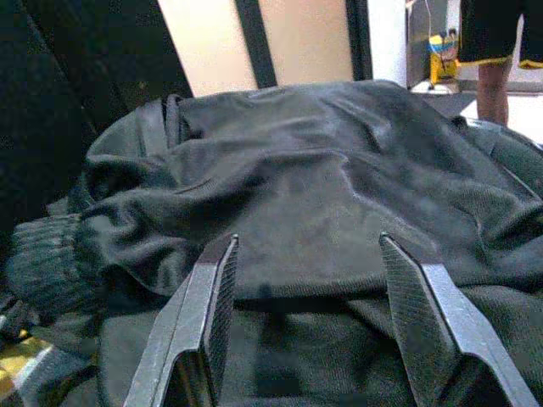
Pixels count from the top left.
So how far away from us is the spot at column 177, row 388 in this picture, in millimeters? Digits only. Answer: 65
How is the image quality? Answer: Grainy and a bit soft
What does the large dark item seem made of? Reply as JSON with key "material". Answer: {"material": "fabric"}
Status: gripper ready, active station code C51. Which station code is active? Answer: Station code C51
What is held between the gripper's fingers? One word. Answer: Nothing
